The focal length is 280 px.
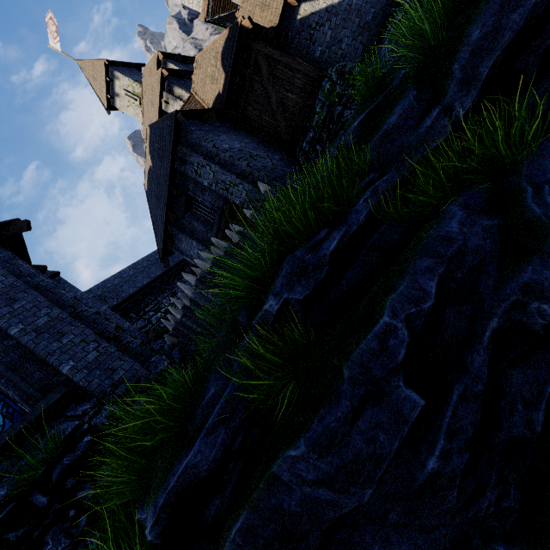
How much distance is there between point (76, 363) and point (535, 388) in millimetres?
7671

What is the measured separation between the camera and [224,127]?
1177 centimetres

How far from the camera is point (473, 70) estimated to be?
3.68 metres

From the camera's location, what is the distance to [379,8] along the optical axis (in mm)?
10820

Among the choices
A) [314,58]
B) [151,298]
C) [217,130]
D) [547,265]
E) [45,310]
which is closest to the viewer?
[547,265]

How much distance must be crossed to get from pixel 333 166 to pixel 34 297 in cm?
752

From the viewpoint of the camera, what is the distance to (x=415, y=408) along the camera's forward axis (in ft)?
6.58

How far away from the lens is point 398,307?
226 centimetres

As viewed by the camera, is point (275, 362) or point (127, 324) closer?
point (275, 362)

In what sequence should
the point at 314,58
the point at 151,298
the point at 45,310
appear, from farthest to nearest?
the point at 151,298, the point at 314,58, the point at 45,310

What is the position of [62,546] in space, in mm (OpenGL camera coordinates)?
(-3064, -3918, -3961)

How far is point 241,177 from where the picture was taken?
33.5 feet

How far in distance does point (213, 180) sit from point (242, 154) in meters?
1.48

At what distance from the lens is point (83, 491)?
14.3 ft

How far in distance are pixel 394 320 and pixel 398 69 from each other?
19.0 feet

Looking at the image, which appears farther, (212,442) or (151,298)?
(151,298)

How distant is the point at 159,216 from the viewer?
1314 centimetres

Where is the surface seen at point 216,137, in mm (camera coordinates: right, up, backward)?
(-2236, 5284, -10602)

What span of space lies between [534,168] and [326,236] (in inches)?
99.2

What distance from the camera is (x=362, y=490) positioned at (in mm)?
1938

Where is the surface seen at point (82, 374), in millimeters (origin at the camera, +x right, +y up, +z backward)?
(-4112, -2125, -5887)

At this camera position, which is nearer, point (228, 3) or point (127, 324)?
point (127, 324)

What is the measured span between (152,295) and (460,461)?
23831mm
